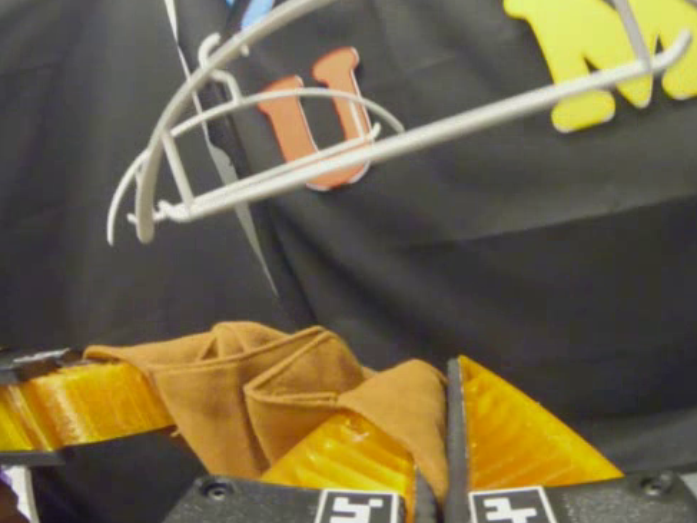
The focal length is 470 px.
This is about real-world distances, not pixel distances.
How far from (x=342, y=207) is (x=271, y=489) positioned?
0.936 metres

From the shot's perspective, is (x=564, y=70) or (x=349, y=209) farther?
(x=349, y=209)

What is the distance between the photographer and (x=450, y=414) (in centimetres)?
11.6

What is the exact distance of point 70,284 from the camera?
0.944 meters

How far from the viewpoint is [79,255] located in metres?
0.938

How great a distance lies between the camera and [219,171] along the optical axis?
1.093m

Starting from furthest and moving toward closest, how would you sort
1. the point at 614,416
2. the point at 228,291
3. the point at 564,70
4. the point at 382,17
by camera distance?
the point at 228,291 > the point at 614,416 > the point at 382,17 > the point at 564,70

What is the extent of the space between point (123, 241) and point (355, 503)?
3.344 ft

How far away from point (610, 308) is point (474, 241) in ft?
0.985

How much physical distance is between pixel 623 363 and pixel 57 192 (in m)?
1.290

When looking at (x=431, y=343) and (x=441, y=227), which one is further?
(x=431, y=343)

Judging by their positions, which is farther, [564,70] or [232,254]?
[232,254]

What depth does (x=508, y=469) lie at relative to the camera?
8.7 cm

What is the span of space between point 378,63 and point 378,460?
86.2 centimetres

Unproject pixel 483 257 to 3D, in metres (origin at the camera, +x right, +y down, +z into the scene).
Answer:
(0.255, -0.005, 0.851)

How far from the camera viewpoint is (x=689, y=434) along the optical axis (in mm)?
822

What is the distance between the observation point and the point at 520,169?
29.10 inches

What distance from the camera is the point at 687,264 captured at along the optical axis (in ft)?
2.083

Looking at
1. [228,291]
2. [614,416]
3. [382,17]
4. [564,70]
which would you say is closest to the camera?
[564,70]

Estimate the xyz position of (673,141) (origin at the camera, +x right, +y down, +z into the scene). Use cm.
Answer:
(50.3, -19.7, 56.3)

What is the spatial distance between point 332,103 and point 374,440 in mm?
894

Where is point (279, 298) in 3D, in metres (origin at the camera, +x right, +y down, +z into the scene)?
(-0.183, 0.115, 1.209)

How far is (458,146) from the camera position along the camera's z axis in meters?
0.787
